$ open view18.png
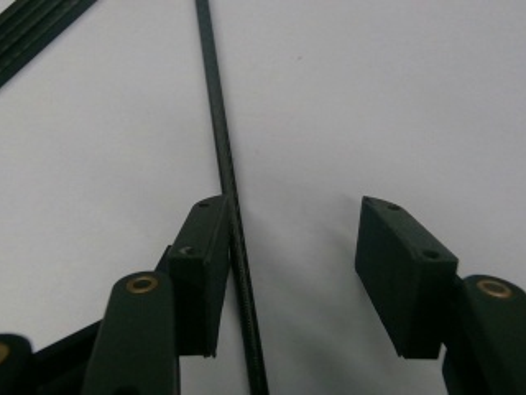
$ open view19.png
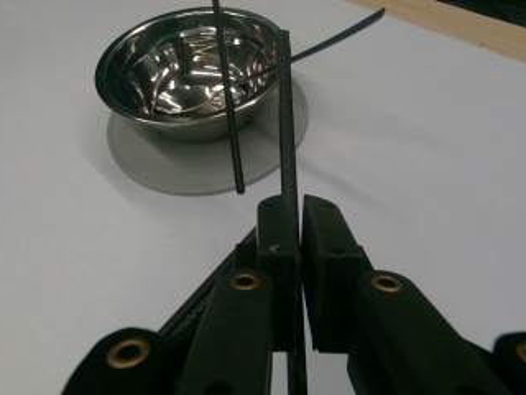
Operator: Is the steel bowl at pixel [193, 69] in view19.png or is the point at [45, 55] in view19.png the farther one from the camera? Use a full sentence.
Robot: Between the steel bowl at pixel [193, 69] in view19.png and the point at [45, 55] in view19.png, the object deeper in the scene is the point at [45, 55] in view19.png.
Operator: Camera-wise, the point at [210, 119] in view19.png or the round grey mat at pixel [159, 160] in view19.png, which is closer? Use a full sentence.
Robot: Looking at the point at [210, 119] in view19.png and the round grey mat at pixel [159, 160] in view19.png, the camera sits closer to the point at [210, 119] in view19.png.
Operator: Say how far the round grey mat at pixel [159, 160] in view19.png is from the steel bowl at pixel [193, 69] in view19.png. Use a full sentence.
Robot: The round grey mat at pixel [159, 160] in view19.png and the steel bowl at pixel [193, 69] in view19.png are 8.9cm apart.
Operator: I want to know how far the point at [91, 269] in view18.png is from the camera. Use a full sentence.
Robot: The point at [91, 269] in view18.png appears at a camera distance of 11.1cm.
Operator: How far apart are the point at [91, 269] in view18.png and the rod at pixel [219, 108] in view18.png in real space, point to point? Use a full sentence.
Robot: The point at [91, 269] in view18.png and the rod at pixel [219, 108] in view18.png sit about 7.1cm from each other.
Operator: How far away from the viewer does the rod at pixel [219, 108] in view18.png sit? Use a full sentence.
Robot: The rod at pixel [219, 108] in view18.png has a depth from the camera of 13.4cm.
